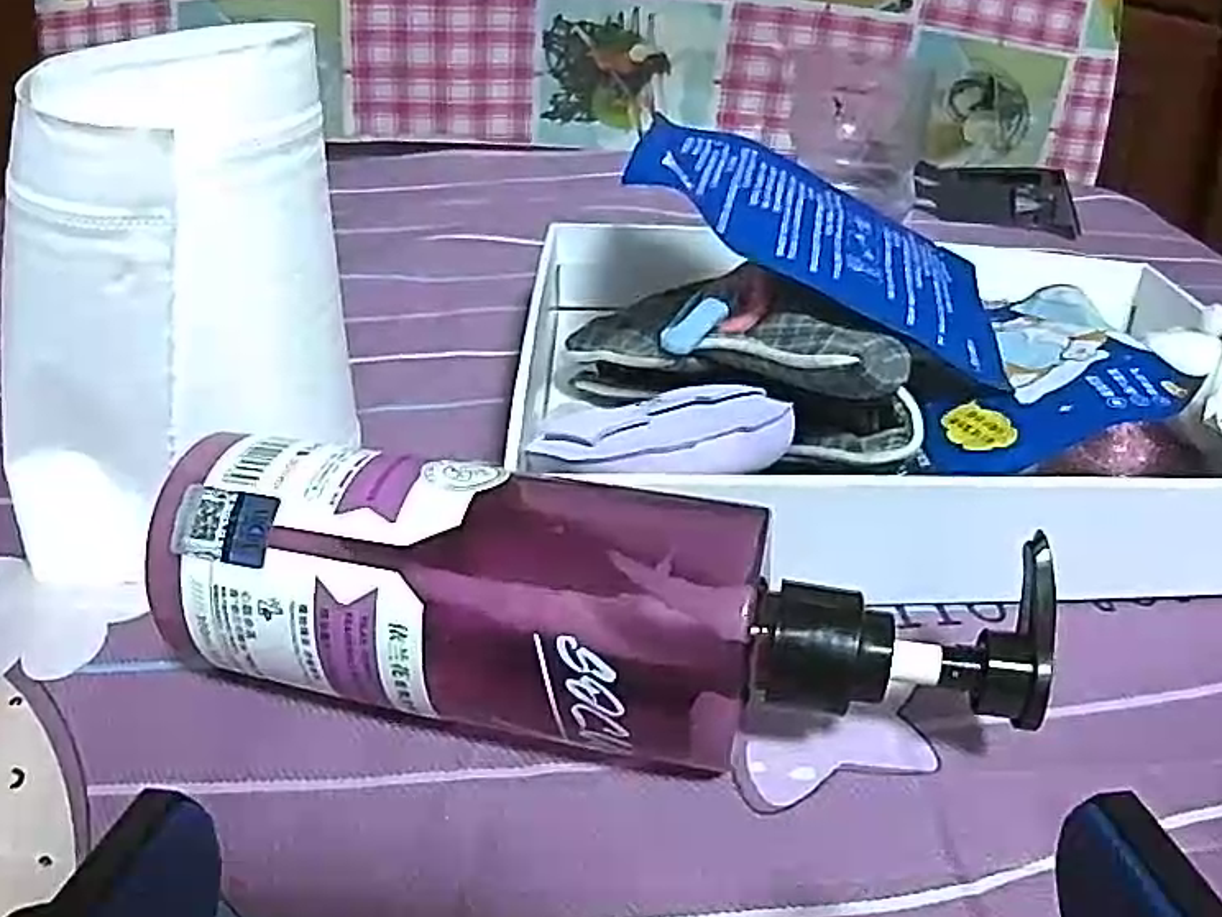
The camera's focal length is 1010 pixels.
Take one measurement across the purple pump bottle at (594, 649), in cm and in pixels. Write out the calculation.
Physical size ≈ 5.4 cm
Edges: (582, 750), (615, 486)
Size in pixels = √((615 − 582)² + (750 − 486)²) = 266 px
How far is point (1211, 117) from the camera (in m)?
0.658
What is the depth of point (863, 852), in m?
0.193
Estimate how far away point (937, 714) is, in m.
0.227
